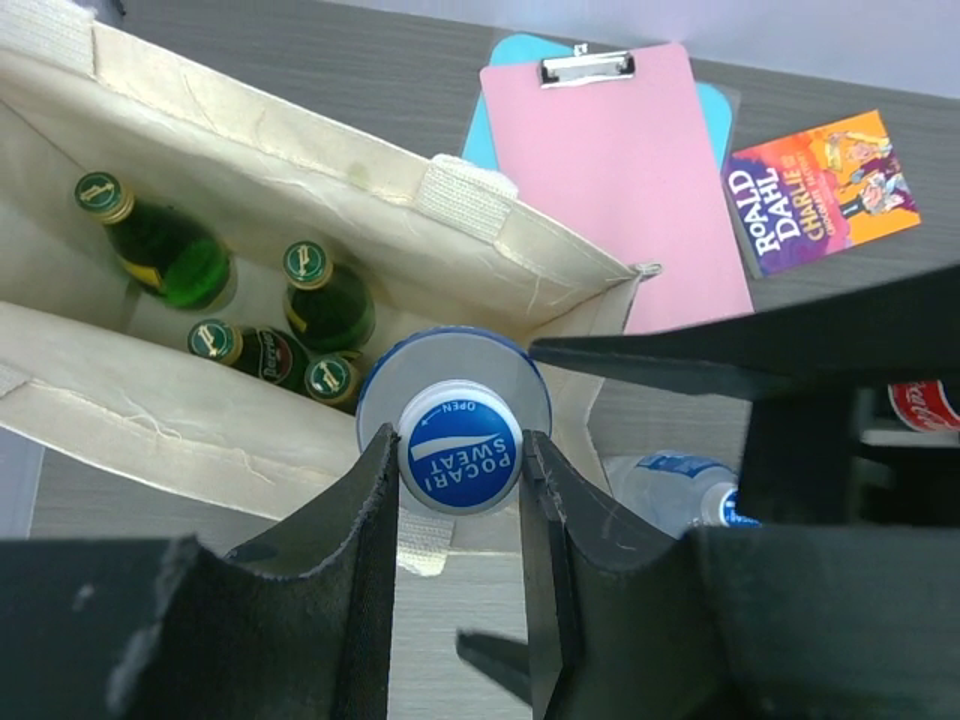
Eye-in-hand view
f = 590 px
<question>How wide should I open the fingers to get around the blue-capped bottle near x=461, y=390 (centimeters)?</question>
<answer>5.9</answer>
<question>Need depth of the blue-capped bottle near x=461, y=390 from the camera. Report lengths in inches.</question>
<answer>5.3</answer>
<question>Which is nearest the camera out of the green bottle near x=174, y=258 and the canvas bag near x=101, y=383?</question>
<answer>canvas bag</answer>
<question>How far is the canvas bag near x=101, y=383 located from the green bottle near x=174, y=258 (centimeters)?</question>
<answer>18.1</answer>
